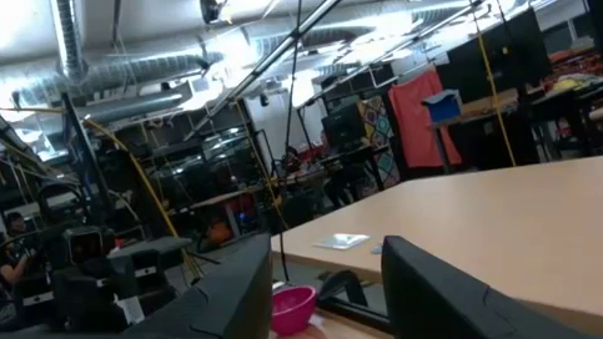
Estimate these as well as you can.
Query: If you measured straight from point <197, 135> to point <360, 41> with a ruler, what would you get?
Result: Around 8.9 ft.
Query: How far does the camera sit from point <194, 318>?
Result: Around 0.2 ft.
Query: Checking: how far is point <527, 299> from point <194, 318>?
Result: Around 1.7 ft.
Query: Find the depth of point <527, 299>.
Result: Around 1.6 ft.
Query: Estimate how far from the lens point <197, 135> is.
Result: Around 19.0 ft.
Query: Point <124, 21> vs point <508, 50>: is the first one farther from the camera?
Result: Yes.
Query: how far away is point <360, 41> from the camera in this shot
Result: Around 19.6 ft.
